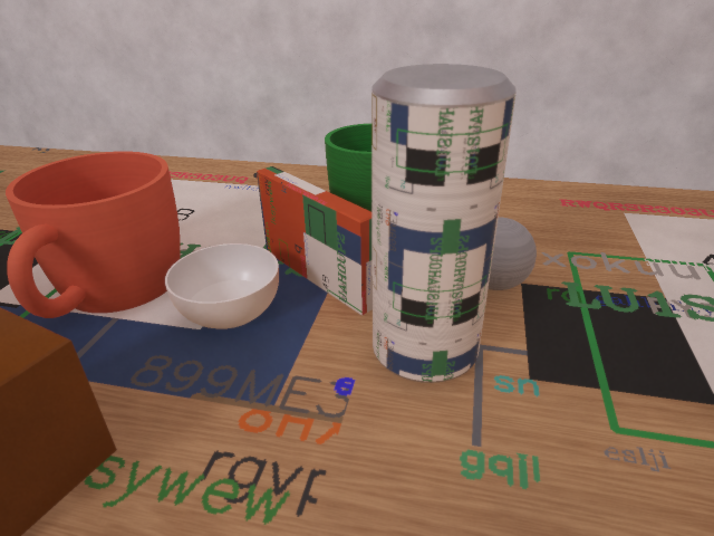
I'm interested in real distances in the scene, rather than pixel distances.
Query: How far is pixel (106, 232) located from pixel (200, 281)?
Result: about 6.1 cm
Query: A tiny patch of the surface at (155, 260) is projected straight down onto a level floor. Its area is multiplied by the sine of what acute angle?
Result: about 8 deg
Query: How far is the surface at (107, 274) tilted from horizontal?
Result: about 83 deg
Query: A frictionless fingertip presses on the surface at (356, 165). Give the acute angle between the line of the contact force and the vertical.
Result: about 89 deg
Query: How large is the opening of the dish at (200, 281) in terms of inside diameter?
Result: about 5.9 cm
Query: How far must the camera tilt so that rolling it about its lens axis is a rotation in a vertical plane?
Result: about 32 deg
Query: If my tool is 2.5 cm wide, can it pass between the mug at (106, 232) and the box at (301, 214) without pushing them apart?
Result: yes
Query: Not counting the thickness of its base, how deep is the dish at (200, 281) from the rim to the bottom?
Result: about 2.1 cm
